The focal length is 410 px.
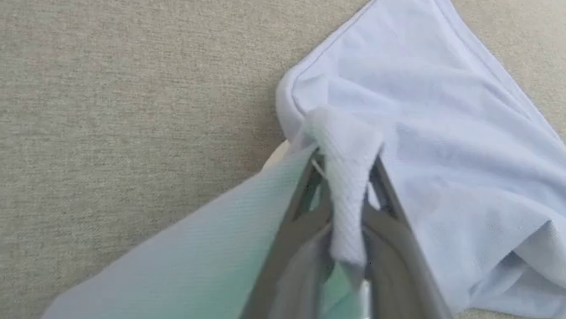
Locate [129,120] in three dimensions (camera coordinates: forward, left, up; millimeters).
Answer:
(196, 70, 18)

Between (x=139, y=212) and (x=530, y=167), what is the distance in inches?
9.73

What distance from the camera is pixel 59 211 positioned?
0.175 metres

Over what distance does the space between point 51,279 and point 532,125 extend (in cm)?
31.8

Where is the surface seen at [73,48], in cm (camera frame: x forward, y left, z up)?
(19.5, 9.6, 5.2)

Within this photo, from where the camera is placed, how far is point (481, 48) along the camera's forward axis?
33.4cm

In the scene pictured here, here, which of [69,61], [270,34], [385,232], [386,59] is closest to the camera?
[385,232]

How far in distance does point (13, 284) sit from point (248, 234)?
0.333 ft

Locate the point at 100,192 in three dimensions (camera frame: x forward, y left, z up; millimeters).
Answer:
(183, 77, -13)

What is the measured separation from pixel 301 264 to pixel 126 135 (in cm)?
14.4

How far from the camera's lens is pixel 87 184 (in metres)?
0.182

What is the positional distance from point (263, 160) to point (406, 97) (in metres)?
0.115

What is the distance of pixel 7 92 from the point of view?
0.179 m

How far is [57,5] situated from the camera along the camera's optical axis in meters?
0.199

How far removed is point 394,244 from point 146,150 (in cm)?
14.8

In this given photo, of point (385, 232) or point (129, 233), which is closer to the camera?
point (385, 232)

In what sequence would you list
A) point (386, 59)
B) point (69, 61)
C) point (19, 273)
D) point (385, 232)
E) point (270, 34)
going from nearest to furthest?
point (385, 232) → point (19, 273) → point (69, 61) → point (270, 34) → point (386, 59)

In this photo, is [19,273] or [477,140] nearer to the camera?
[19,273]

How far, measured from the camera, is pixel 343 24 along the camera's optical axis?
27.2 centimetres

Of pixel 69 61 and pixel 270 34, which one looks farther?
pixel 270 34

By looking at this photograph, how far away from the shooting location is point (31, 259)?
168mm

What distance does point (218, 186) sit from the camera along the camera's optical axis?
8.07 inches

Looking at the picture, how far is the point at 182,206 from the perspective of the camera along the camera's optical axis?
0.640 feet
